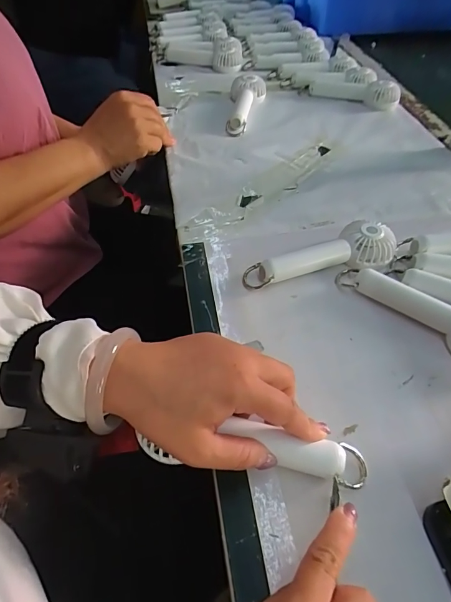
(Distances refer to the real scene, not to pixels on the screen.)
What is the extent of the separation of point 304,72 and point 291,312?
54.7 cm

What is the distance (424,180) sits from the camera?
0.53m

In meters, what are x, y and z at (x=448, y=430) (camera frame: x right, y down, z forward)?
(0.171, 0.100, 0.307)

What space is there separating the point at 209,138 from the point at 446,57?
619 mm

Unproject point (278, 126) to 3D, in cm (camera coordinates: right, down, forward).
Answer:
(8.1, -26.9, 61.7)

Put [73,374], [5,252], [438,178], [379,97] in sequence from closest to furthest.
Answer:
[73,374], [5,252], [438,178], [379,97]

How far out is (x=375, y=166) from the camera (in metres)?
0.55

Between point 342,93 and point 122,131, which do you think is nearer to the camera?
point 122,131

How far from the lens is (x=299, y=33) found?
828 millimetres

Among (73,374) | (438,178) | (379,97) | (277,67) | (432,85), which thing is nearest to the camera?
(73,374)

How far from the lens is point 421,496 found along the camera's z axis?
276 millimetres

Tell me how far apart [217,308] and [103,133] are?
0.28 m

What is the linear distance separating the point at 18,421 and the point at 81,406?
0.08 metres

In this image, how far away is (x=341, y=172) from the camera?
53.3cm

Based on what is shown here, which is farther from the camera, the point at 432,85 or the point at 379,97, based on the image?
the point at 432,85

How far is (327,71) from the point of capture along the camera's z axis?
718 mm

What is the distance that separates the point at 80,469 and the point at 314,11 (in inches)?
42.18

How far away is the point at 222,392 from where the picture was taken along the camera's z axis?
0.787ft

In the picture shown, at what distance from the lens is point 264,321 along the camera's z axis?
371 millimetres

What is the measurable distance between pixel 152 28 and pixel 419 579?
41.49 inches

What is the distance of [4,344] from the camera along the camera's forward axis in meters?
0.27

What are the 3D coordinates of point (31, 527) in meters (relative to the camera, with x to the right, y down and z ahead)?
(-0.131, 0.152, 0.269)

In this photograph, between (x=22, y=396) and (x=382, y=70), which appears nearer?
(x=22, y=396)
